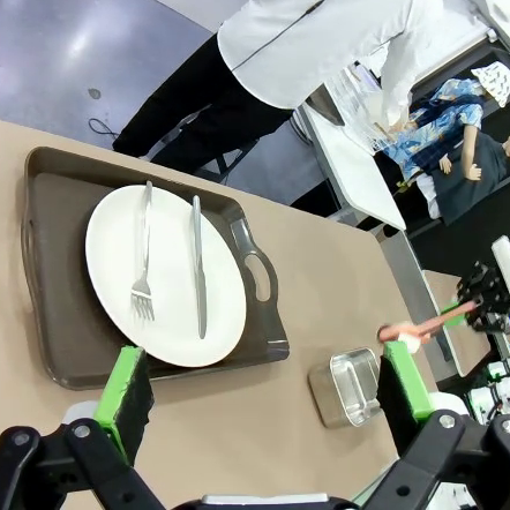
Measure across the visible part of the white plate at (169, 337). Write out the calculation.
Physical size ≈ 25.3 cm
Edge pixels: (97, 207), (235, 345)
Apparent size = √((235 − 97)² + (345 − 207)²) = 195 px
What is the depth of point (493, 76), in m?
1.795
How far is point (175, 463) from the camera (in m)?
0.415
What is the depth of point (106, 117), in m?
1.680
